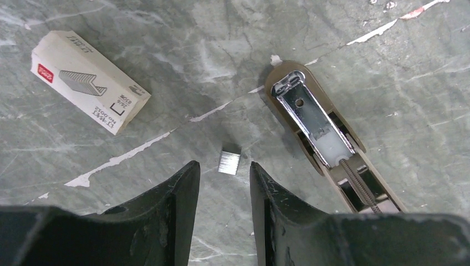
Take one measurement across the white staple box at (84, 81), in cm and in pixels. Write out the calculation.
True size: about 3.1 cm
Edges: (70, 100), (105, 57)
Size in pixels = sqrt((105 - 70)^2 + (100 - 57)^2) = 55 px
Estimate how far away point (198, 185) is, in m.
0.138
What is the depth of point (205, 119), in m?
0.150
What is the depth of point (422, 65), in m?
0.128
